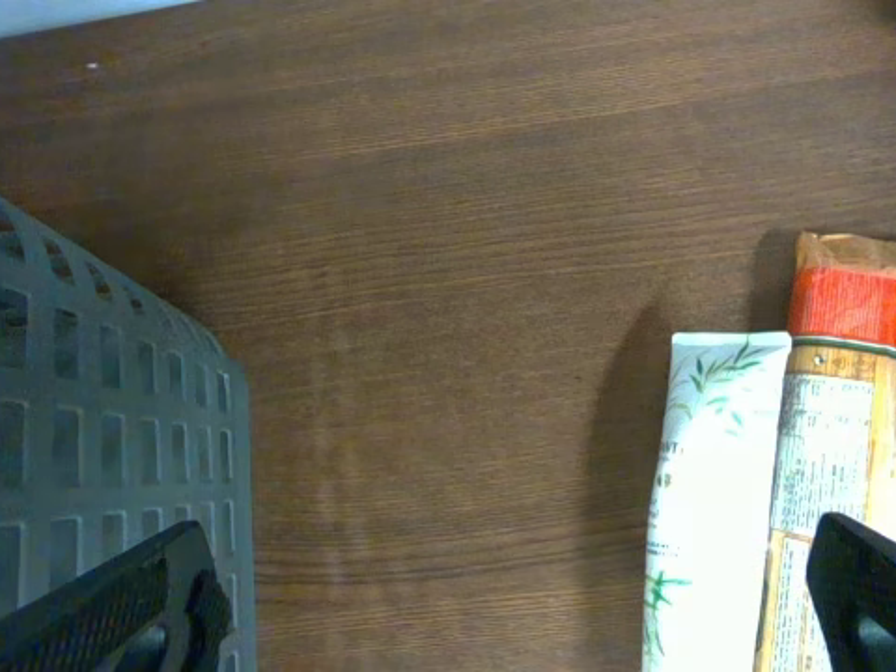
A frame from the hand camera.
Prompt: Tell me the along-axis distance from the gripper's tips to the grey basket at (47, 411). Give it in inches.
Response: roughly 3.8in

Prompt: Camera view: the grey basket at (47, 411) left or right of the gripper?
Response: left

